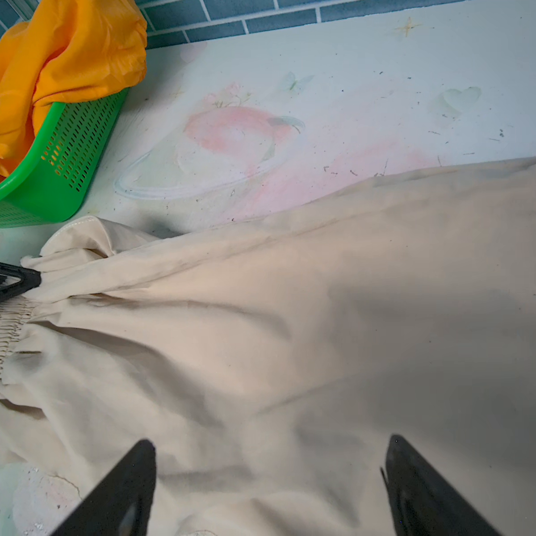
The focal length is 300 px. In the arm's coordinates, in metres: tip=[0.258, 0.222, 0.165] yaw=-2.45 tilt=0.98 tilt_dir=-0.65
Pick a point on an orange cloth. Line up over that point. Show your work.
Orange cloth: at (68, 56)
Going straight down, the gripper lands at: (328, 446)
Offset right in the image ≈ -0.235 m
Offset up in the image ≈ 0.373 m
Image right, in the arm's axes = (cos(yaw), sin(yaw)) = (cos(-2.45), sin(-2.45)) = (-0.770, -0.638)
Image up, in the arm's axes = (-sin(yaw), cos(yaw)) = (0.638, -0.770)
Move = offset right · image right + offset up · image up = -0.235 · (-0.770, -0.638) + 0.373 · (0.638, -0.770) = (0.419, -0.137) m
Goal = tip + move = (0.258, 0.222) + (0.419, -0.137) = (0.677, 0.085) m
Distance to move = √(0.419² + (-0.137)²) = 0.441 m
Lined up to begin with (within 0.02 m)? 0.441 ≥ 0.02, so no
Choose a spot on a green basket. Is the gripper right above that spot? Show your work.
Green basket: at (39, 196)
Going straight down, the gripper lands at: (328, 446)
Offset right in the image ≈ -0.320 m
Offset up in the image ≈ 0.262 m
Image right, in the arm's axes = (cos(yaw), sin(yaw)) = (cos(-2.45), sin(-2.45)) = (-0.770, -0.638)
Image up, in the arm's axes = (-sin(yaw), cos(yaw)) = (0.638, -0.770)
Move = offset right · image right + offset up · image up = -0.320 · (-0.770, -0.638) + 0.262 · (0.638, -0.770) = (0.414, 0.002) m
Goal = tip + move = (0.258, 0.222) + (0.414, 0.002) = (0.672, 0.224) m
Distance to move = √(0.414² + 0.002²) = 0.414 m
Lined up (within 0.02 m)? 0.414 ≥ 0.02, so no
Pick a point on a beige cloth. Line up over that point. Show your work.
Beige cloth: at (405, 306)
Going straight down, the gripper lands at: (328, 446)
Offset right in the image ≈ 0.071 m
Offset up in the image ≈ 0.093 m
Image right, in the arm's axes = (cos(yaw), sin(yaw)) = (cos(-2.45), sin(-2.45)) = (-0.770, -0.638)
Image up, in the arm's axes = (-sin(yaw), cos(yaw)) = (0.638, -0.770)
Move = offset right · image right + offset up · image up = 0.071 · (-0.770, -0.638) + 0.093 · (0.638, -0.770) = (0.005, -0.117) m
Goal = tip + move = (0.258, 0.222) + (0.005, -0.117) = (0.263, 0.105) m
Distance to move = √(0.005² + (-0.117)²) = 0.117 m
Lined up to begin with (within 0.02 m)? 0.117 ≥ 0.02, so no
